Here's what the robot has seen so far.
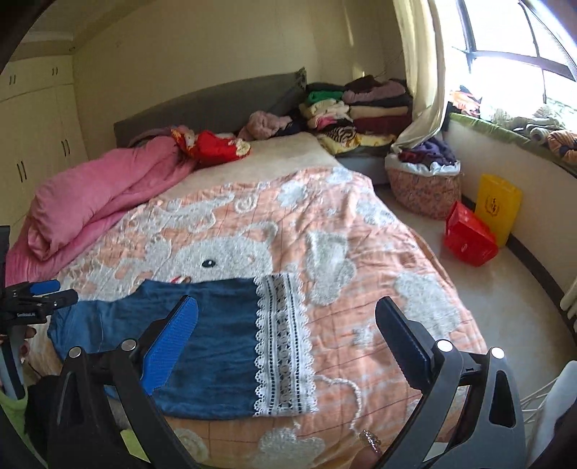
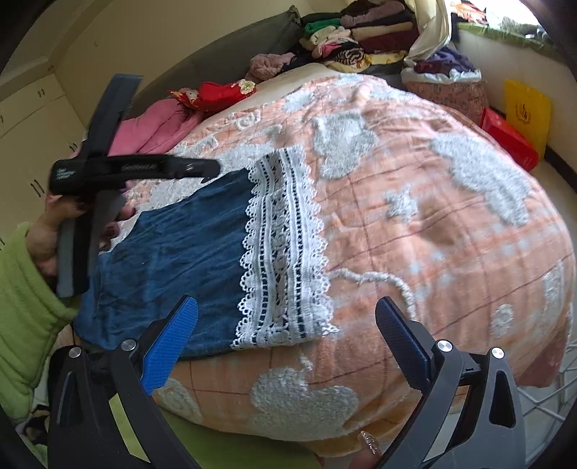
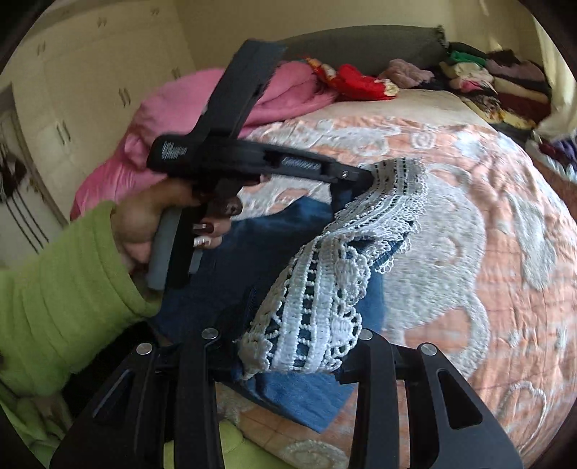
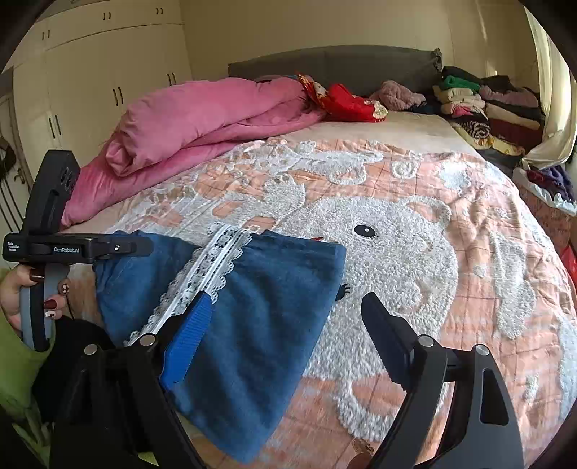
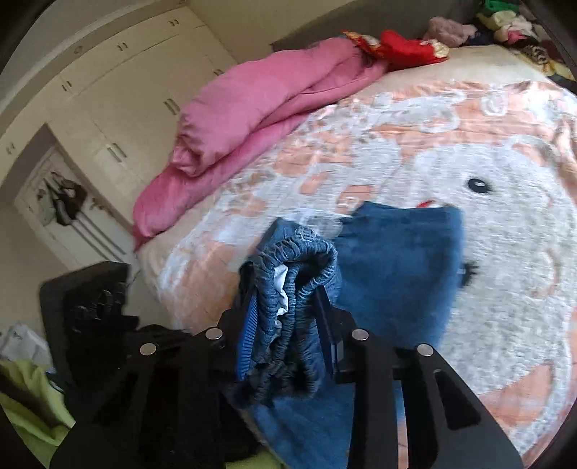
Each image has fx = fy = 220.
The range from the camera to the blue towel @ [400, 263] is 15.2cm.
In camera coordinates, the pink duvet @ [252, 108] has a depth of 52.5cm.
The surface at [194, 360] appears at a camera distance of 6.2cm.
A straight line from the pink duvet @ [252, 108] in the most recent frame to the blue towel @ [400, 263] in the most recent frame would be 55.4cm long.
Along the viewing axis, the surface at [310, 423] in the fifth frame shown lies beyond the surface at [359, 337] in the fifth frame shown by 4.9cm.
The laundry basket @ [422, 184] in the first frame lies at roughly 116.6cm from the camera.
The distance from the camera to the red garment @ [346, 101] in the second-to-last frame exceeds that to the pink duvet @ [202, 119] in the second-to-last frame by 33.4cm.
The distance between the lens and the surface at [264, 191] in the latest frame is 42.5cm.
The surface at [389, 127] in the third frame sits 50.8cm from the camera.
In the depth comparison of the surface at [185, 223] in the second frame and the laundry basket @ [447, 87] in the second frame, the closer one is the surface at [185, 223] in the second frame.
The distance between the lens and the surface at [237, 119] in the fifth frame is 52.0cm.
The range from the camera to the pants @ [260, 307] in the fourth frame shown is 20.3cm.
